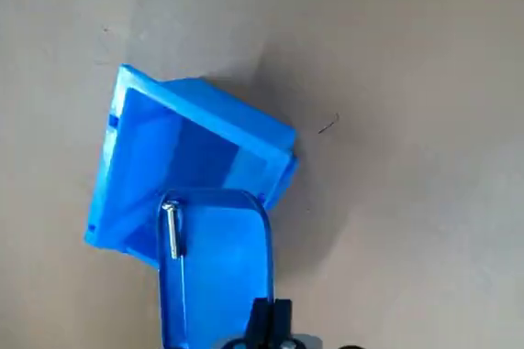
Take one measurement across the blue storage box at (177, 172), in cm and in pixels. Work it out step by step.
Actual size ≈ 12.2 cm
Edges: (100, 157), (281, 193)
Apparent size = √((281 − 100)² + (193 − 157)²) = 185 px
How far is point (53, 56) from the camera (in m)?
0.304
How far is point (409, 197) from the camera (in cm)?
26.9
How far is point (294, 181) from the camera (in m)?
0.289
